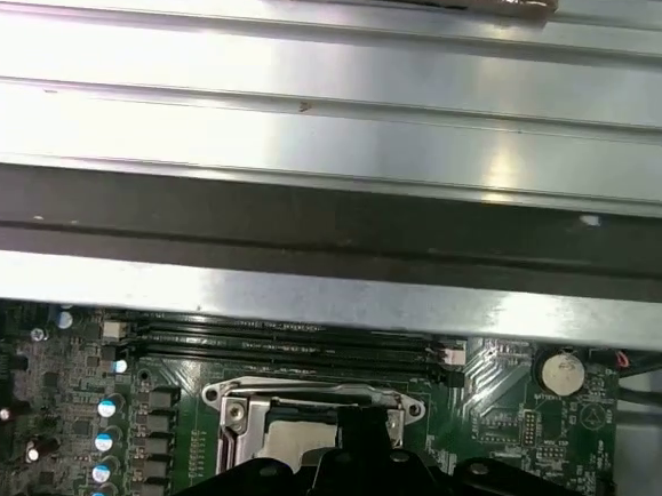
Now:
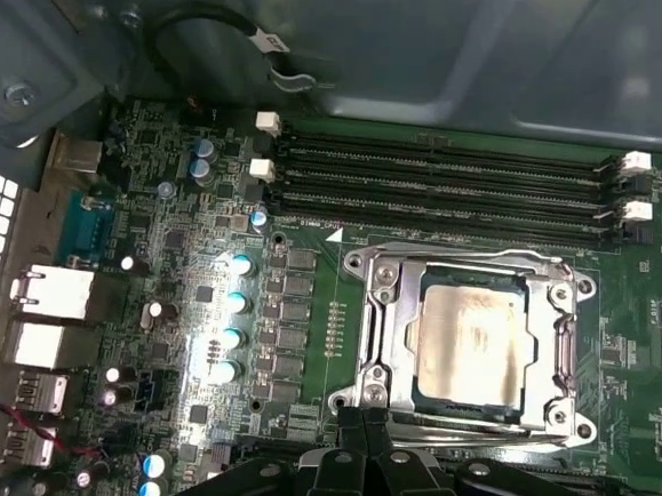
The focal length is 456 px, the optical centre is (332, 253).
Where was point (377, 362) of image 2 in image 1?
hidden
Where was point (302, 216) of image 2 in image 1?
[164, 356]
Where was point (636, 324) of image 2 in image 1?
[458, 439]
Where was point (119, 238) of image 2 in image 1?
[1, 379]
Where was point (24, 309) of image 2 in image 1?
out of view
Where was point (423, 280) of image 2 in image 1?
[267, 416]
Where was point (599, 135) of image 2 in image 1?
hidden
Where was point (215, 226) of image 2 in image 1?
[87, 366]
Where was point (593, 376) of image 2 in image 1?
hidden
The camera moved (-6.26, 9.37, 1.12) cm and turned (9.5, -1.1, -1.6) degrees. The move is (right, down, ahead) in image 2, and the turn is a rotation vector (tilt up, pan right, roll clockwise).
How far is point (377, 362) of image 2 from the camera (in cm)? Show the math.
In image 1: hidden, so can't triangulate
Depth by eye ≈ 17.3 cm
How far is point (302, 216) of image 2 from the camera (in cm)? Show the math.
In image 1: (164, 356)
Lens distortion: small
Corrected for the turn = (164, 356) rotated by (-9.5, 1.1, 1.6) degrees = (161, 433)
Disparity in y = 433 − 216 = 217 px
Pixels from centre = 433 − 253 = 180 px
Depth = (focal length × move down − pixels from centre × move ahead) ÷ disparity = (456 × 9.37 − 180 × 1.12) ÷ 217 = (4272.72 − 201.6) ÷ 217 = 4071.12 ÷ 217 = 18.8 cm
